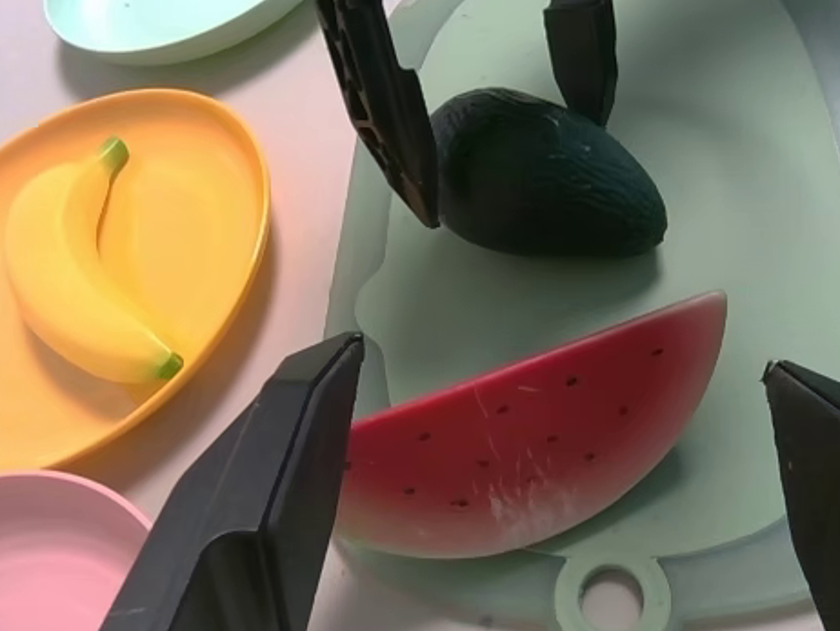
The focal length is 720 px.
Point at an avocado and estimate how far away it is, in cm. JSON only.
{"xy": [537, 180], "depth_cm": 24.1}
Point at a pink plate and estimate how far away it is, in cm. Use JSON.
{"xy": [28, 553], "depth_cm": 27.0}
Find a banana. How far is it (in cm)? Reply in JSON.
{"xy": [73, 304], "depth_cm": 29.1}
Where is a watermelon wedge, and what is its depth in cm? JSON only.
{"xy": [486, 466], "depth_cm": 19.7}
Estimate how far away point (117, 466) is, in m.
0.283
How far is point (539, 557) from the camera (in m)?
0.226
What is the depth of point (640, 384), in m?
0.192
